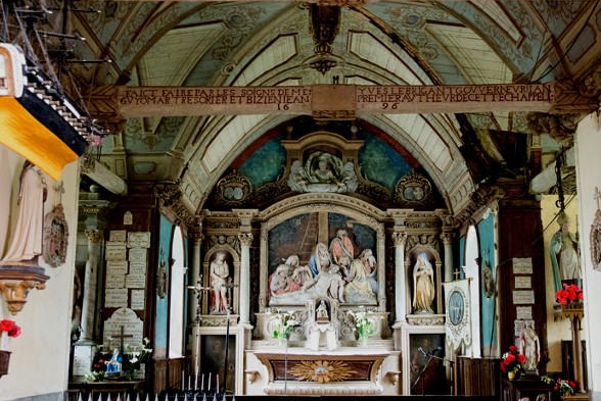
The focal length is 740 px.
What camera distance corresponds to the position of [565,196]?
42.2ft

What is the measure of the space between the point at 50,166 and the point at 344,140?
39.1 ft

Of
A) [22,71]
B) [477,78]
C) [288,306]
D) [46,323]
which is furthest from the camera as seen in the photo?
[288,306]

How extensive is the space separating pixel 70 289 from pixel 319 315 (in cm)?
829

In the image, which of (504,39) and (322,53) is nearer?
(504,39)

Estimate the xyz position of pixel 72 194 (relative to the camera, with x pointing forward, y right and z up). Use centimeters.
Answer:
(807, -245, 6)

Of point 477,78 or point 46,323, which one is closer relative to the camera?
point 46,323

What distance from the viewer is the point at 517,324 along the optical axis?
11.9 metres

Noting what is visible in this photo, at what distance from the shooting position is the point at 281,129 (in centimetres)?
1726

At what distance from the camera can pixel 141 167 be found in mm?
12956

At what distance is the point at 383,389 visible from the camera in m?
15.7

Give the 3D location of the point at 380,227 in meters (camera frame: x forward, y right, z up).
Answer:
(16.55, 1.81, -0.60)

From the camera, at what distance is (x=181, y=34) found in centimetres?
1098

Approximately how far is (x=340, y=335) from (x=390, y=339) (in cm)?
110

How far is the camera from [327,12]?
11.6 m

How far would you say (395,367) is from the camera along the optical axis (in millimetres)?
15610

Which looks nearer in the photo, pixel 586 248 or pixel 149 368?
pixel 586 248

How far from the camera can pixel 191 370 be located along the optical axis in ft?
51.0

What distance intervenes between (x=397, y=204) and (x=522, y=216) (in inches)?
181

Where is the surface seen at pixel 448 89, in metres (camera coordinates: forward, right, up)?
(7.85, 1.58, 1.19)

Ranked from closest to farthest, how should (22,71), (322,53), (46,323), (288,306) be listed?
(22,71) < (46,323) < (322,53) < (288,306)

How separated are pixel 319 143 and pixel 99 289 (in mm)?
6324

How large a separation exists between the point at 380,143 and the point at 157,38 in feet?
27.7
